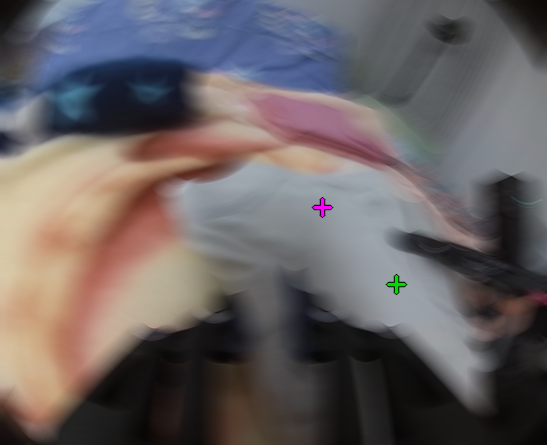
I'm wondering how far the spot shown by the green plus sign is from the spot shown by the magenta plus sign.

Approx. 0.084 metres

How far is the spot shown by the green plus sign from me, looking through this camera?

Approx. 0.134 metres

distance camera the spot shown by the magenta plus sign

Approx. 0.159 metres

